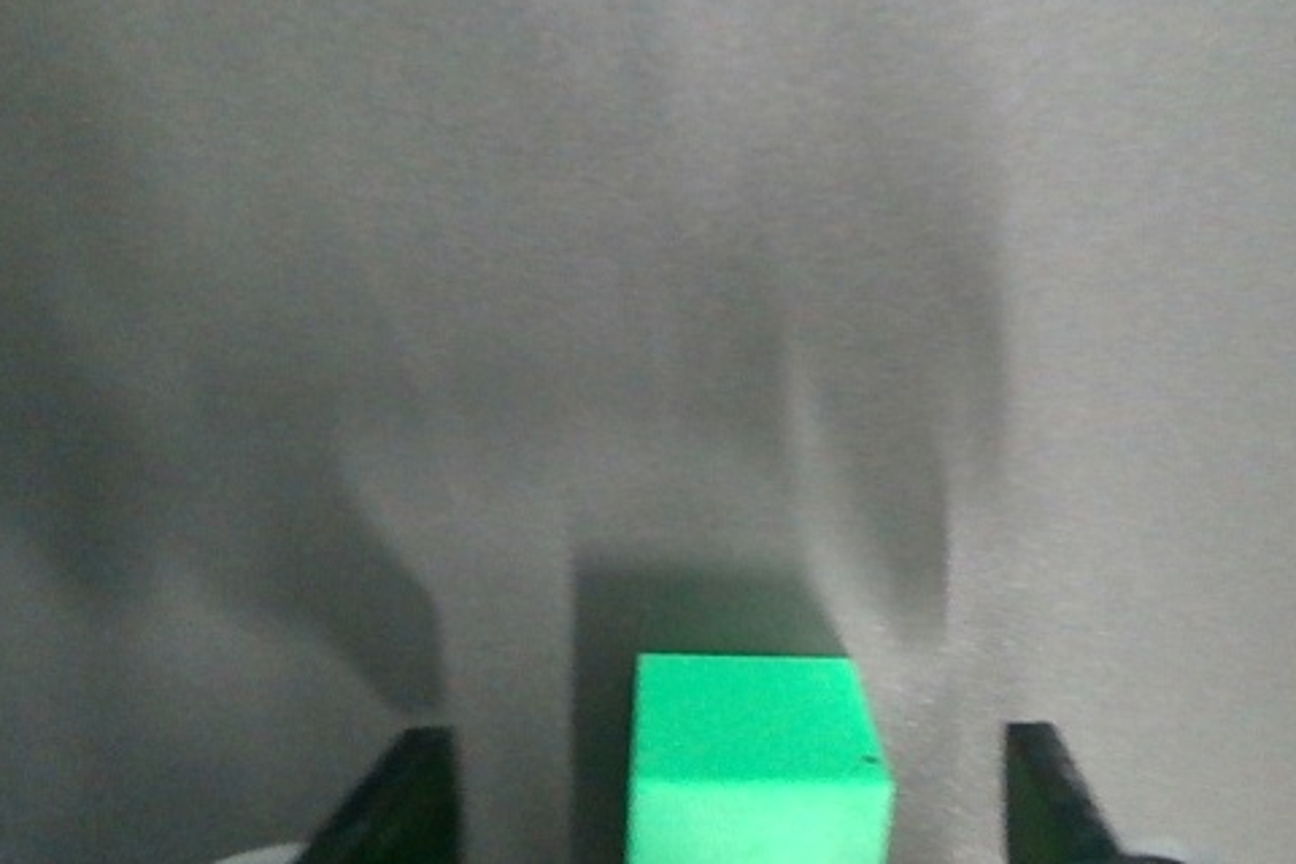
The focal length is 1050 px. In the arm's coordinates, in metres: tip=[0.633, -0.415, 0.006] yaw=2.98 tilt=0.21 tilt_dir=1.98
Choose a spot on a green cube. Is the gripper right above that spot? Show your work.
Green cube: at (757, 768)
Where the gripper would land: (733, 804)
Offset right in the picture ≈ 0.003 m
Offset up in the picture ≈ 0.021 m
Picture right, in the arm's axes = (cos(yaw), sin(yaw)) = (cos(2.98), sin(2.98)) = (-0.987, 0.161)
Picture up, in the arm's axes = (-sin(yaw), cos(yaw)) = (-0.161, -0.987)
Move = offset right * picture right + offset up * picture up = 0.003 * (-0.987, 0.161) + 0.021 * (-0.161, -0.987) = (-0.006, -0.020) m
Target = tip + move = (0.633, -0.415) + (-0.006, -0.020) = (0.627, -0.435) m
Distance to move = sqrt((-0.006)^2 + (-0.020)^2) = 0.021 m
Lined up (within 0.02 m)? 0.021 >= 0.02, so no
